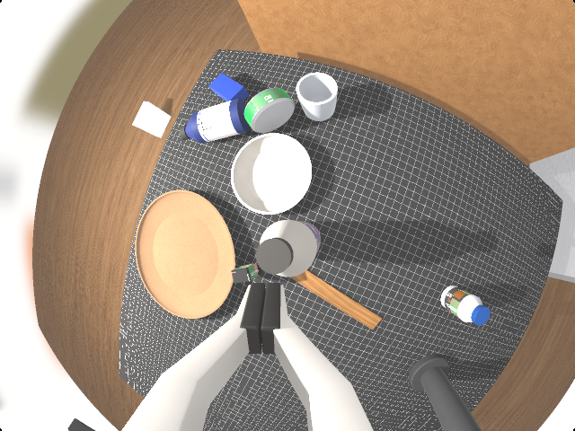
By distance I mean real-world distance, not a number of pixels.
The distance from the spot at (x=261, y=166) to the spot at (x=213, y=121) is 0.12 meters.
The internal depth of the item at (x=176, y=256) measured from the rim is 0.02 meters.
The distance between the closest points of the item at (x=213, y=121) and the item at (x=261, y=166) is 0.02 meters.
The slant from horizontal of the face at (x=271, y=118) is 90 degrees.
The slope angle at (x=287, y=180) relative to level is 0 degrees.
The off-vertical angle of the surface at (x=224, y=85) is 90 degrees.
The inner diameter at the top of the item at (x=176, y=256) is 0.25 meters.
